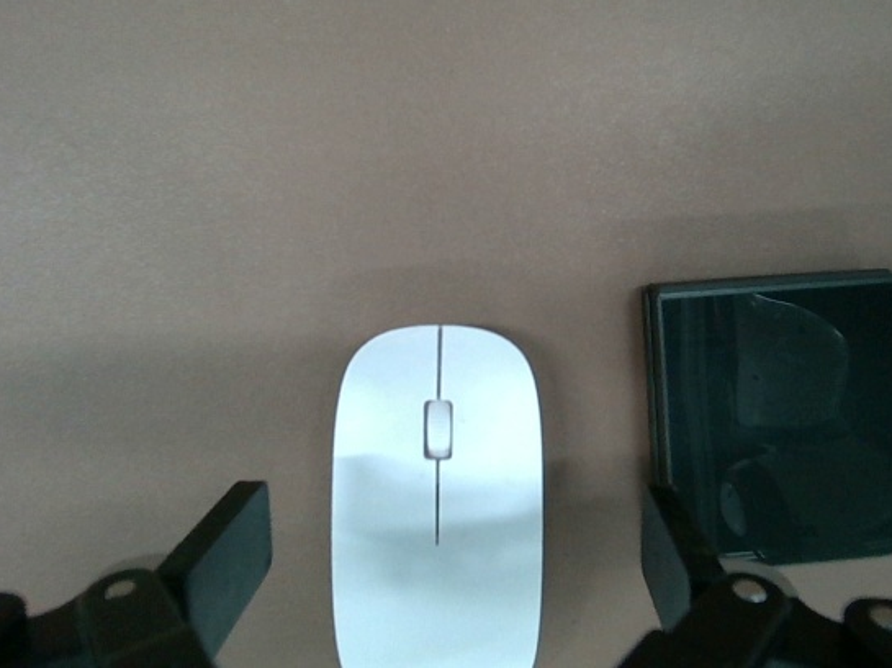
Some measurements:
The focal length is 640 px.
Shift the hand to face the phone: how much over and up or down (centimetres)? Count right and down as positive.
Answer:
(9.2, -2.3)
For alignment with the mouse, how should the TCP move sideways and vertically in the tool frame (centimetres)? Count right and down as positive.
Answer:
(-0.5, -0.1)
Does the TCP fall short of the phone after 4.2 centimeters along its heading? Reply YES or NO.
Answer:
NO
